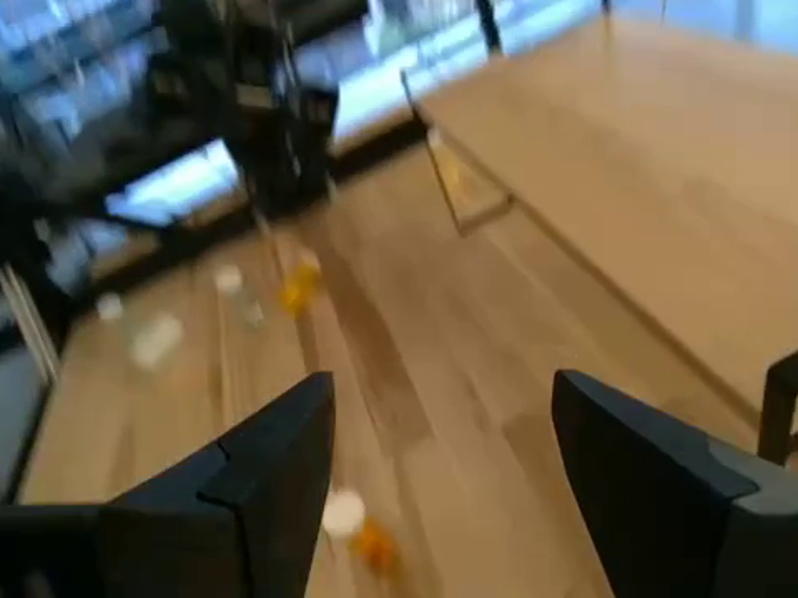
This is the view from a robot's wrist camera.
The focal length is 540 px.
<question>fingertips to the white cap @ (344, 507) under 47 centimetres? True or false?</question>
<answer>True.</answer>
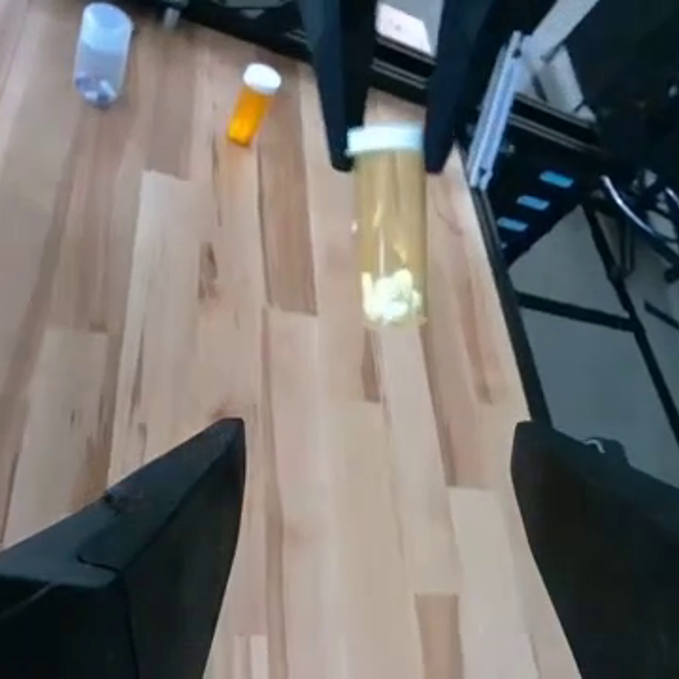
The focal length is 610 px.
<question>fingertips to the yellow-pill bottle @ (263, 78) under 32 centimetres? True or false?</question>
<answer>False.</answer>
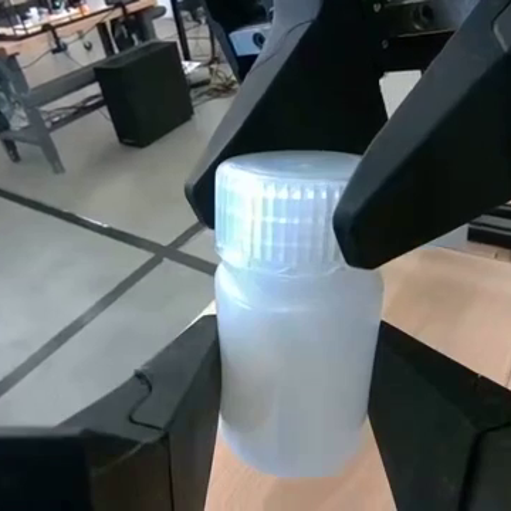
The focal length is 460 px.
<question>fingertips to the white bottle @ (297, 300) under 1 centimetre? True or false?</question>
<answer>False.</answer>
